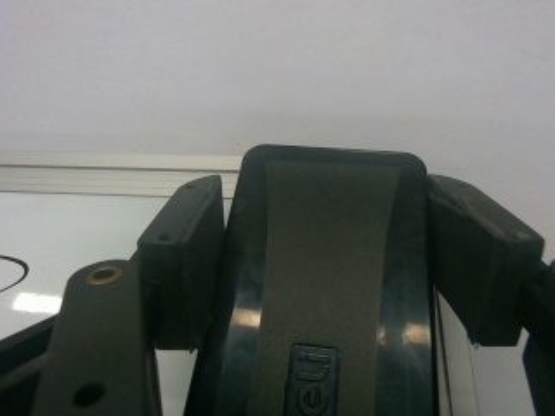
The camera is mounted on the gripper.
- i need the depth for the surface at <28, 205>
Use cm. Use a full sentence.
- The camera is separated from the surface at <28, 205> by 13.9 cm.
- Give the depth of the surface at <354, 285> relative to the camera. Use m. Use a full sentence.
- The surface at <354, 285> lies at roughly 0.077 m from the camera.
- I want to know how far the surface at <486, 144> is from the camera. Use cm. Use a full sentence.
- The distance from the camera to the surface at <486, 144> is 14.8 cm.
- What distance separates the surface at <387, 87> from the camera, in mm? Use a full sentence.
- The surface at <387, 87> appears at a camera distance of 168 mm.
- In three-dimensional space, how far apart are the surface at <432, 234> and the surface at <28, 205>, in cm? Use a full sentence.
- The Euclidean distance from the surface at <432, 234> to the surface at <28, 205> measures 13.6 cm.
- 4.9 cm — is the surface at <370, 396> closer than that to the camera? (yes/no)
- No.
